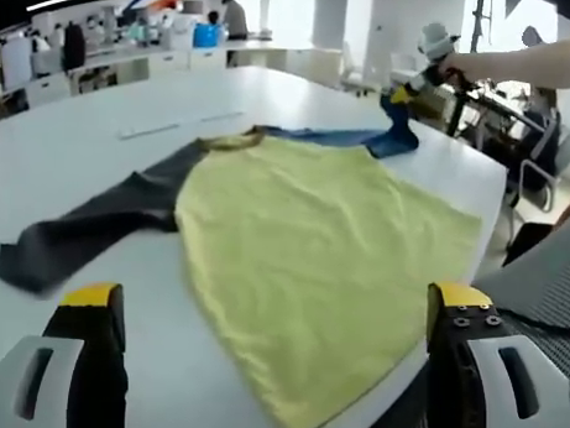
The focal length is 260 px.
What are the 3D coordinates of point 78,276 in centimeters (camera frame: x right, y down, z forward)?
(-20.4, 7.2, 19.9)

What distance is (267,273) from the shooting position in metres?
0.240

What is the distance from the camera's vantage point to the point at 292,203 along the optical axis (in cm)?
32.5

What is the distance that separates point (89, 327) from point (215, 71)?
46.34 inches

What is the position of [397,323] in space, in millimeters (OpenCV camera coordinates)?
(99, 100, 204)

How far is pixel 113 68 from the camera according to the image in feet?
11.053

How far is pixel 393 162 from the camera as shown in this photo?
44.9 cm

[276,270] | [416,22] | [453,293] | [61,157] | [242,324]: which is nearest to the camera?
[453,293]

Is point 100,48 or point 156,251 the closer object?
point 156,251

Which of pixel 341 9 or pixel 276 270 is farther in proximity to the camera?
pixel 341 9

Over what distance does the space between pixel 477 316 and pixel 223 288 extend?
196 mm

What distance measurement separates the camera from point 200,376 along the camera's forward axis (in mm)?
160

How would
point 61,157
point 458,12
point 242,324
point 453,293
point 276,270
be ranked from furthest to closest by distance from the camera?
point 458,12, point 61,157, point 276,270, point 242,324, point 453,293

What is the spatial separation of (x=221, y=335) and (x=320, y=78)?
3620mm

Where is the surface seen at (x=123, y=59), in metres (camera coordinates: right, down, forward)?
(-1.438, -1.310, 1.691)

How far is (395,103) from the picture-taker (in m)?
0.486

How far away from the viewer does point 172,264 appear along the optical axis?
0.237 meters

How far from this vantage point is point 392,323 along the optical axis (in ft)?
0.672

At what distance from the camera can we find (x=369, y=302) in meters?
0.222

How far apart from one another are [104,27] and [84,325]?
6.747 meters

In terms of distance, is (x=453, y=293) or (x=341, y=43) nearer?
(x=453, y=293)

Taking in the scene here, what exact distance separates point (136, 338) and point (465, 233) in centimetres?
39.4

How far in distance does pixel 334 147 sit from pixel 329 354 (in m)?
0.357
